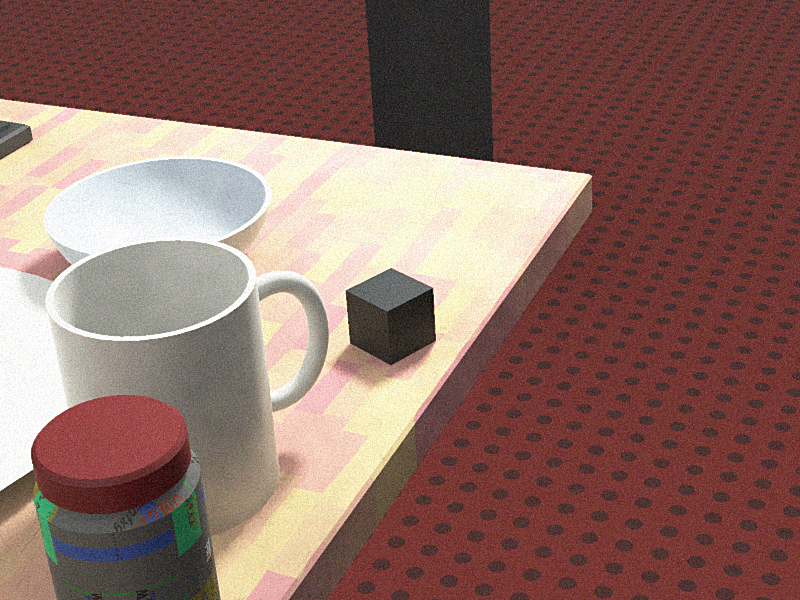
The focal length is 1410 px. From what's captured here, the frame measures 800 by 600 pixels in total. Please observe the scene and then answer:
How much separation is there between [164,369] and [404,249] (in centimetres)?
29.0

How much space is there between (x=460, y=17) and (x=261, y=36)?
1.360m

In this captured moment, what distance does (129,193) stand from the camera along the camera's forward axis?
864 mm

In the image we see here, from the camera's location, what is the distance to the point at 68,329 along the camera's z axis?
572mm

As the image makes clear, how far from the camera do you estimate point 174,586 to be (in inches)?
19.97

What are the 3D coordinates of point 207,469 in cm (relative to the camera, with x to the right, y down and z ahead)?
(-8.2, 7.2, 59.9)

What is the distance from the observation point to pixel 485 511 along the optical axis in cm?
193.3

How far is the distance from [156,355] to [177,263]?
85 millimetres

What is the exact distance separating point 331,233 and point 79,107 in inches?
101.87

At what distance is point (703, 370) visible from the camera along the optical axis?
220.4cm

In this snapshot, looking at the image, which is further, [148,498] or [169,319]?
[169,319]

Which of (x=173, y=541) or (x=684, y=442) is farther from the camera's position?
(x=684, y=442)

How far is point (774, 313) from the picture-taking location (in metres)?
2.340

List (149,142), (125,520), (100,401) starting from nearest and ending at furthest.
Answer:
(125,520) → (100,401) → (149,142)

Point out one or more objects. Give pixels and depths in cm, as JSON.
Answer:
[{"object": "block", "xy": [391, 315], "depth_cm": 71.4}, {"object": "jar", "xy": [123, 503], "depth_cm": 48.4}]

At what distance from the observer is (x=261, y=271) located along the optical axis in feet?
2.700

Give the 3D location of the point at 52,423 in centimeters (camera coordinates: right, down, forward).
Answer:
(-12.6, 4.5, 51.0)

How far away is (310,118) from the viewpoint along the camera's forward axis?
3.177 m
